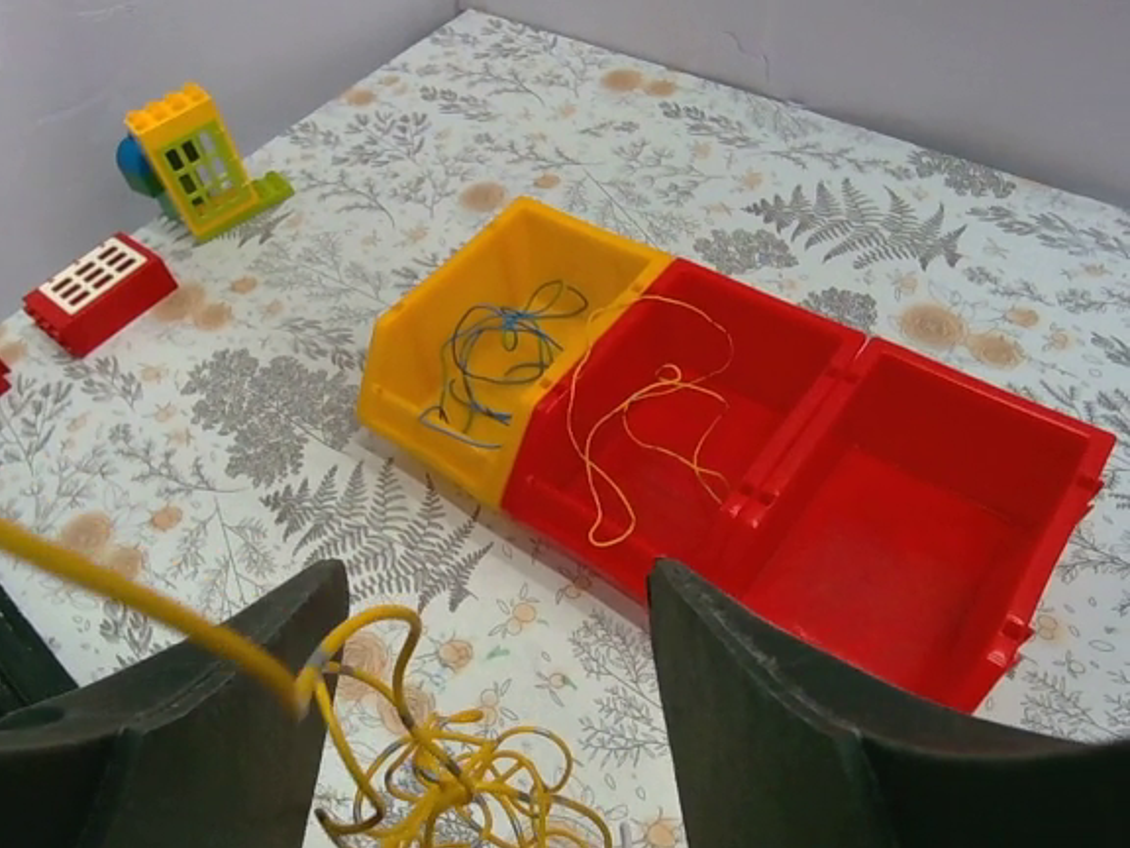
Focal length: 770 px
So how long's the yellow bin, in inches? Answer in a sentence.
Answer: Lengthwise, the yellow bin comes in at around 7.2 inches.
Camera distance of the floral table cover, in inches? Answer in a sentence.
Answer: The distance between the lens and the floral table cover is 20.8 inches.
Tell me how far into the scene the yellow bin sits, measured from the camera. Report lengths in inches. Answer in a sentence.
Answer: Relative to the camera, the yellow bin sits at a depth of 20.6 inches.
